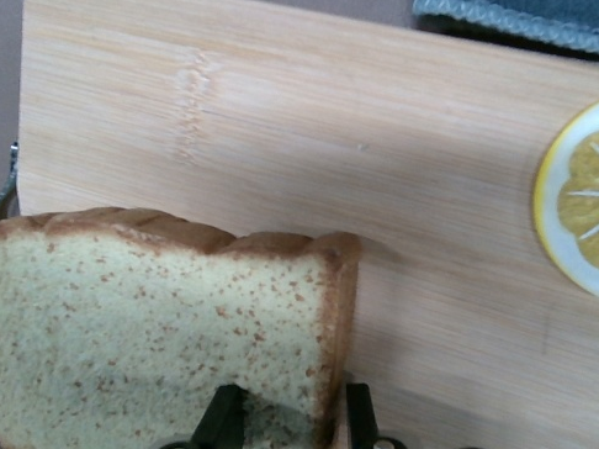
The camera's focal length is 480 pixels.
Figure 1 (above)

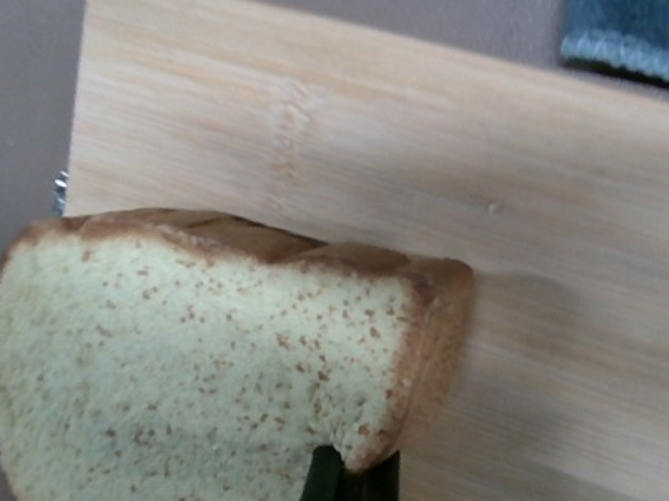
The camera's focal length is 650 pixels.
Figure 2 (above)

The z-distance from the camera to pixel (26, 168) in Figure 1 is seven inches.
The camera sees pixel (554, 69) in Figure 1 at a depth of five inches.
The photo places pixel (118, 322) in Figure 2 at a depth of seven inches.
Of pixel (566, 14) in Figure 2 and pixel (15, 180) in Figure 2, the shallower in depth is pixel (566, 14) in Figure 2.
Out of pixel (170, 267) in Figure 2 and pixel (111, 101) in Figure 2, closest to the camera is pixel (170, 267) in Figure 2.
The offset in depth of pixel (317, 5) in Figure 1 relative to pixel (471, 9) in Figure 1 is one inch.
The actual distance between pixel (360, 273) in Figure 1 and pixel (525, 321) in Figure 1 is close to two inches.
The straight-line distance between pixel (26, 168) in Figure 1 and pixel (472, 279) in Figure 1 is six inches.
